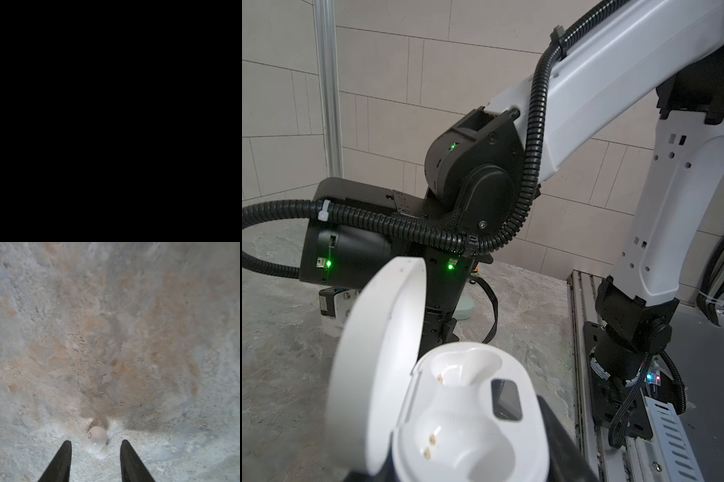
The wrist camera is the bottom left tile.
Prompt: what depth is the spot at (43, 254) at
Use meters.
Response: 0.081 meters

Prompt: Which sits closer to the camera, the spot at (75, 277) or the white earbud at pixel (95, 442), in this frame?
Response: the spot at (75, 277)

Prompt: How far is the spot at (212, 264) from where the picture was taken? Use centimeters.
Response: 8.3 centimeters

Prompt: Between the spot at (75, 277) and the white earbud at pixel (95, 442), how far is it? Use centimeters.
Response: 11.3 centimeters

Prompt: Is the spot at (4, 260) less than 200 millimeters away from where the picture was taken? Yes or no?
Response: yes

